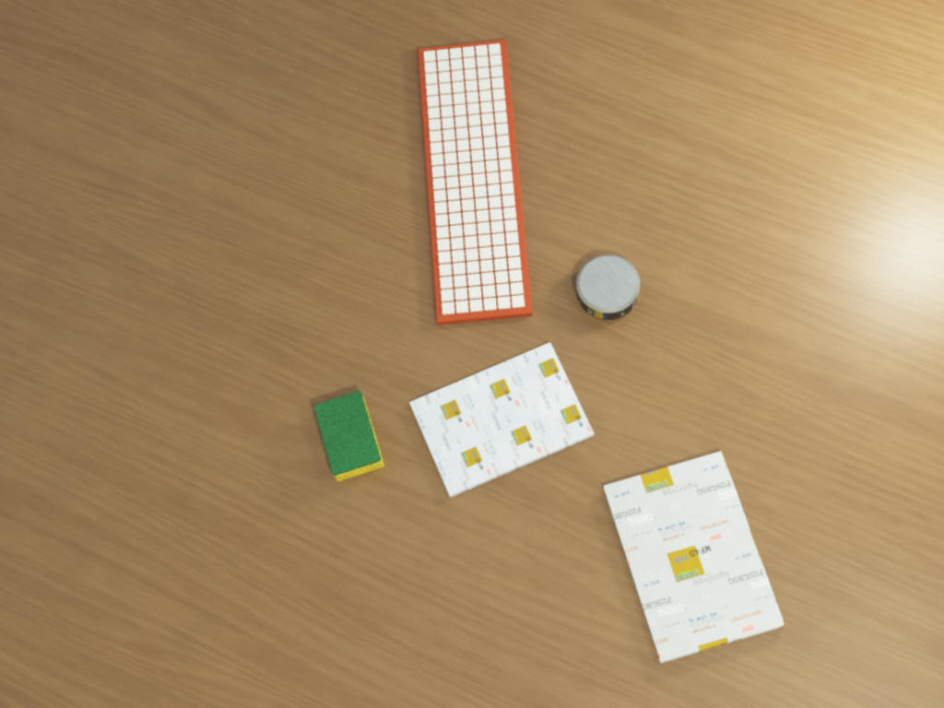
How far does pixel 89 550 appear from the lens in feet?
5.992

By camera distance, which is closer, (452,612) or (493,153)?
(452,612)

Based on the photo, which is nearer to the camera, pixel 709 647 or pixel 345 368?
pixel 709 647

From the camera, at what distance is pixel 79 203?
2.009m

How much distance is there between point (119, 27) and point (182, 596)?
2.894 ft

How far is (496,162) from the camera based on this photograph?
1961 mm

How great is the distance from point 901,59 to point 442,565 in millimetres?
970

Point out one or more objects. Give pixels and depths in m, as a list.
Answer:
- book [501,419]: 1.836 m
- can [607,287]: 1.862 m

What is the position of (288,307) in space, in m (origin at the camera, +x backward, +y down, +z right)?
(-1.926, -0.064, -0.254)

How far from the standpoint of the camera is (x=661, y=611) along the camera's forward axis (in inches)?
67.99

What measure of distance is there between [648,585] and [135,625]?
0.657 meters

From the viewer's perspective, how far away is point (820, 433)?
1805mm

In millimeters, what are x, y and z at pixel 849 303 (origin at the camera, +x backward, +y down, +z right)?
(-1864, -67, 505)

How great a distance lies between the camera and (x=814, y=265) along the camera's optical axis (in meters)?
1.888

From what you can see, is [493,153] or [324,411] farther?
[493,153]

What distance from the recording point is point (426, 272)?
192.9 cm

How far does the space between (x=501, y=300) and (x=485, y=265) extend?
2.23 inches

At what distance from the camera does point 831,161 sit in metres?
1.940
